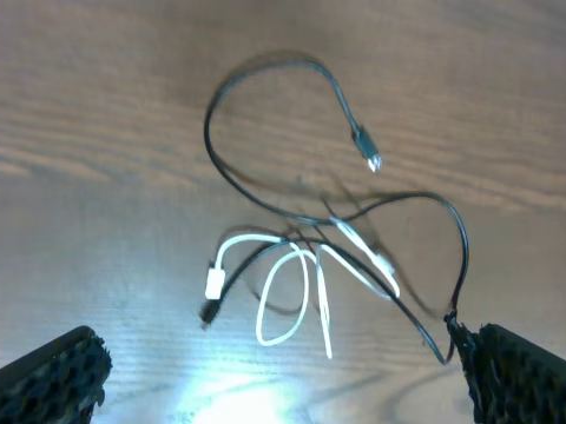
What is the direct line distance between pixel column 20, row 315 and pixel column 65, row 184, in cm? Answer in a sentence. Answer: Measured in 3D, the distance from pixel column 20, row 315 to pixel column 65, row 184 is 11.5 centimeters.
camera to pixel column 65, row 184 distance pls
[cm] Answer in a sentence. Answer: Seen from the camera, pixel column 65, row 184 lies at a depth of 32.2 centimeters.
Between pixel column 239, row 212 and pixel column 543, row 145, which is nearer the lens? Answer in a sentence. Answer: Between pixel column 543, row 145 and pixel column 239, row 212, the lens is nearest to pixel column 239, row 212.
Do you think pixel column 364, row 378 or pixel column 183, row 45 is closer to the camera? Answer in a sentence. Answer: Of pixel column 364, row 378 and pixel column 183, row 45, the shallower in depth is pixel column 183, row 45.
